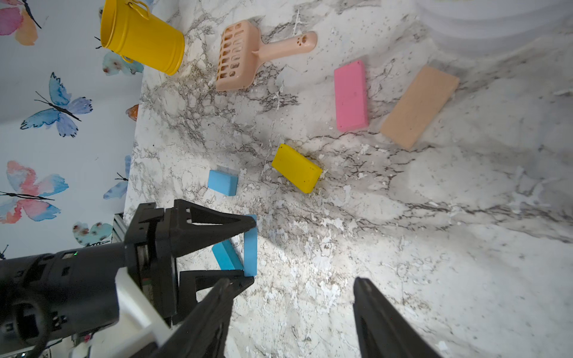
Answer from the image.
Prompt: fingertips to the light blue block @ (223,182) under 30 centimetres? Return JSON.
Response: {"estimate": true}

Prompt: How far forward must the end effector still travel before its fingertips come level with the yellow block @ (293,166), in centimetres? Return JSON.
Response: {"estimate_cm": 15.6}

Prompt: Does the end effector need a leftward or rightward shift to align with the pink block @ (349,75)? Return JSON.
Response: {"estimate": "right"}

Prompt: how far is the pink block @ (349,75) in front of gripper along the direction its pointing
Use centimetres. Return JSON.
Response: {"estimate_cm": 16.4}

